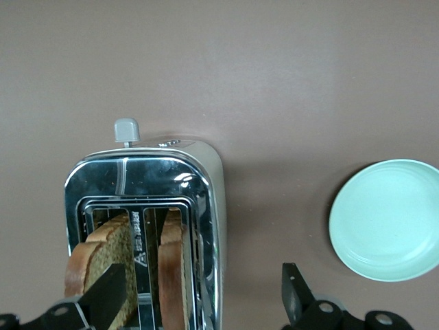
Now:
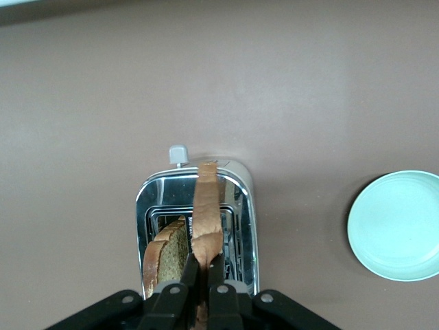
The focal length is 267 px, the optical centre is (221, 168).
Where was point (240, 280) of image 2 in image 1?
[198, 289]
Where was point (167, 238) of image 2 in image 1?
[103, 239]
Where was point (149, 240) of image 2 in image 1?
[83, 239]
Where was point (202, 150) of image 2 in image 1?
[165, 128]
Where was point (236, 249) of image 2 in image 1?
[193, 252]
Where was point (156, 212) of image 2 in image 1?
[92, 204]
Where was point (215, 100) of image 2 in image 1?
[182, 68]
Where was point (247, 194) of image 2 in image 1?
[208, 183]
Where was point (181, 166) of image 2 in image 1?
[130, 145]
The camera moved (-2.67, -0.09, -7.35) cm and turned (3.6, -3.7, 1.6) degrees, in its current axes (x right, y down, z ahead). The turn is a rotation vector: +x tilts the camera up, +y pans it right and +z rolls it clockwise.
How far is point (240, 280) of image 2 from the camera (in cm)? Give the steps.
Same point in image 1: (198, 289)
Lens distortion: small
With the camera's turn undone = (198, 289) rotated by (-3.6, 3.7, -1.6) degrees = (219, 310)
Shift in y = 310 - 280 = 30 px
Pixels from centre = 310 - 168 = 142 px
Depth = (focal length · move down - pixels from centre · move ahead) / shift = (267 · (-0.09) - 142 · (-7.35)) / 30 = (-24.03 - (-1043.7)) / 30 = 1019.67 / 30 = 34.0 cm
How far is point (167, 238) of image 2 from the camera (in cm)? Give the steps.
Same point in image 1: (103, 239)
Lens distortion: small
With the camera's turn undone = (103, 239) rotated by (-3.6, 3.7, -1.6) degrees = (123, 258)
Shift in x = 123 - 167 = -44 px
Pixels from centre = 123 - 221 = -98 px
Depth = (focal length · move right - pixels from centre · move ahead) / shift = (267 · (-2.67) - (-98) · (-7.35)) / (-44) = (-712.89 - 720.3) / (-44) = -1433.19 / (-44) = 32.6 cm
